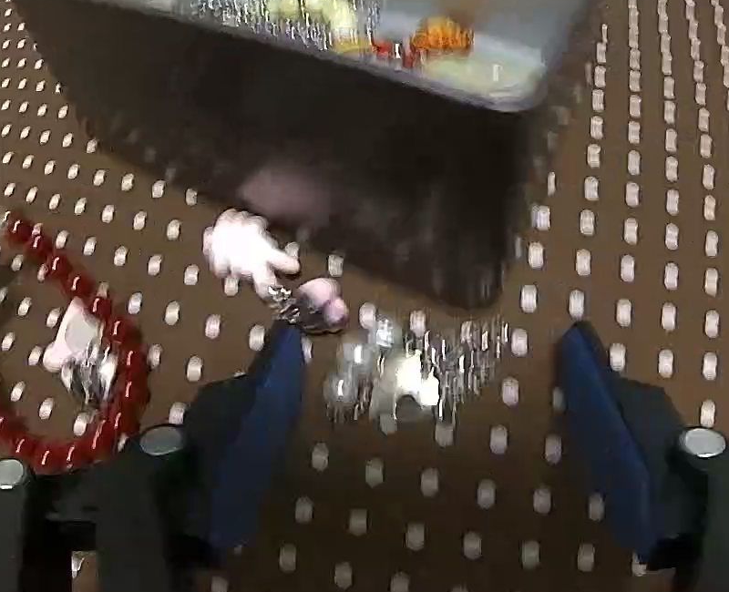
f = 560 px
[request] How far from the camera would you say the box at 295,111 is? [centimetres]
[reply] 9.3 centimetres
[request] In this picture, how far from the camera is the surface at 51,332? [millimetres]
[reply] 138 millimetres
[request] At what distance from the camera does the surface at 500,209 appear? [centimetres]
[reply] 9.3 centimetres
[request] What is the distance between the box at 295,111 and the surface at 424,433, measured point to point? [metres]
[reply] 0.071 metres
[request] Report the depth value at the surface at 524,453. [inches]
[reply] 4.5 inches
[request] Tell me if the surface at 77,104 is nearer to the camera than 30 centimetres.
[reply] Yes
